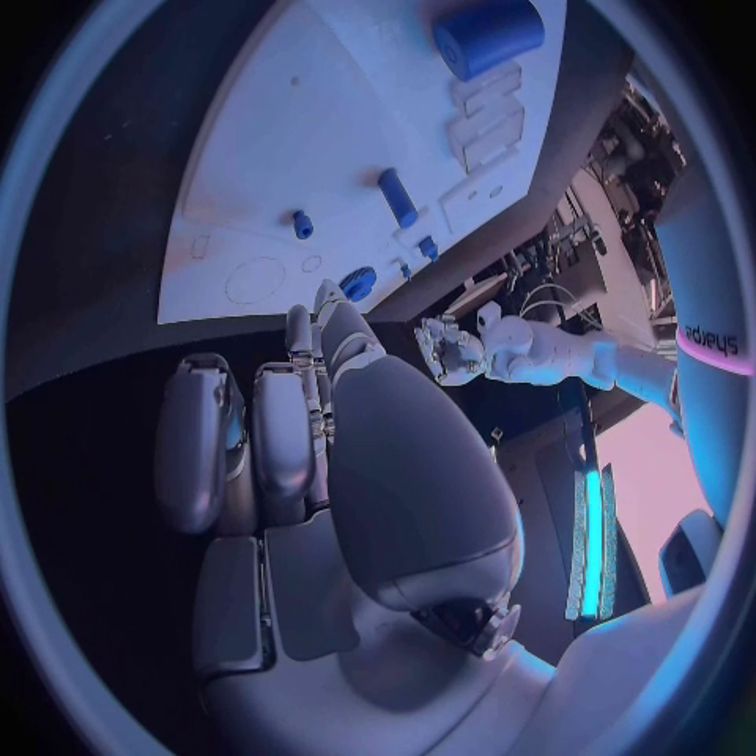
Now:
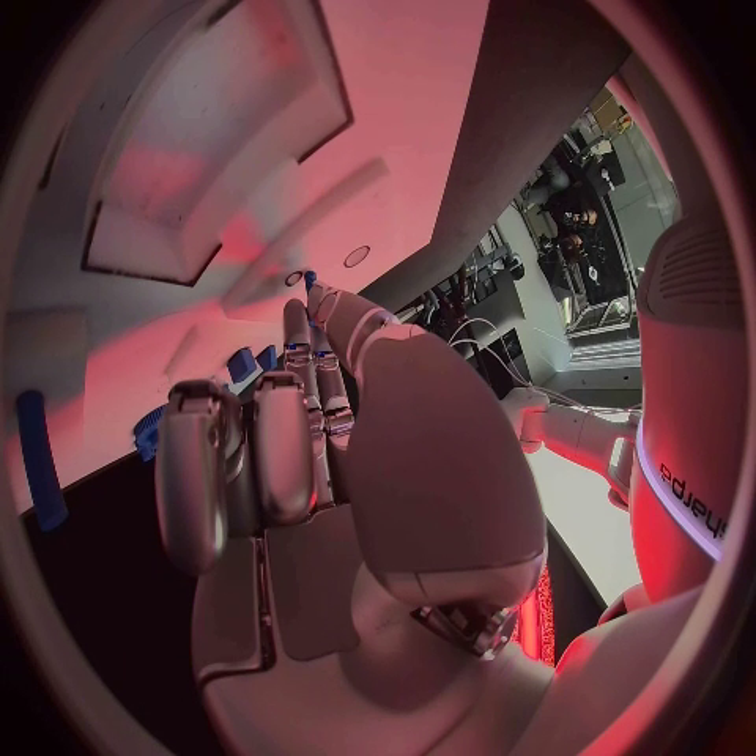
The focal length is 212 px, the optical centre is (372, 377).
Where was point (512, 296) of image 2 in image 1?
[594, 269]
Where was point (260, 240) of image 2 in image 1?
[471, 169]
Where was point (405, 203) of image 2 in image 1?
[519, 166]
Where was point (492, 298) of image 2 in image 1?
[574, 269]
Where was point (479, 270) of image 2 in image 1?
[561, 239]
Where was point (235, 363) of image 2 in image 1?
[425, 241]
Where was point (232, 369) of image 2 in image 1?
[422, 245]
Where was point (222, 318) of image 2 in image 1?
[437, 205]
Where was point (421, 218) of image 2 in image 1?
[524, 175]
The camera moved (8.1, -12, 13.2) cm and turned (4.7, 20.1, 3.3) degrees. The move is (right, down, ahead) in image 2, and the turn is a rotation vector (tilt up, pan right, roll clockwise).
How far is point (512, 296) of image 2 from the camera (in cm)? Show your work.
Same point in image 1: (594, 269)
Lens distortion: too large to triangulate
Depth: about 124.0 cm
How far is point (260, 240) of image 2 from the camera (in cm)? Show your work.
Same point in image 1: (471, 169)
Lens distortion: too large to triangulate
Depth: about 8.2 cm
